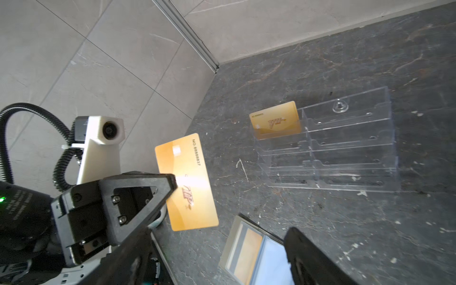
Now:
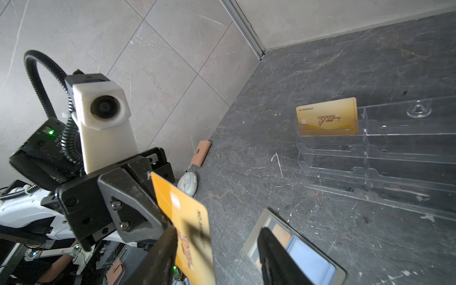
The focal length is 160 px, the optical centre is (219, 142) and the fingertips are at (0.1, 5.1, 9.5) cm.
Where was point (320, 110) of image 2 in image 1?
[269, 115]
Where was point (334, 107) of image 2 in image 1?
[279, 110]
